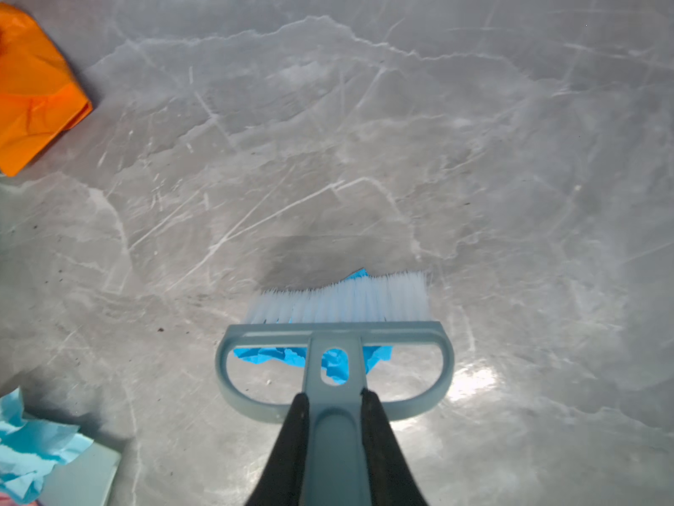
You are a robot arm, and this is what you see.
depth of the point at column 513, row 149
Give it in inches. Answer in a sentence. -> The depth is 6.7 inches.
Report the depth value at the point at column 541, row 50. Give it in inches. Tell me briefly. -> Roughly 6.6 inches from the viewpoint.
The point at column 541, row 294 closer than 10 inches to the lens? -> Yes.
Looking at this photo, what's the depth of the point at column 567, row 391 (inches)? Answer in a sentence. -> It's 6.6 inches away.
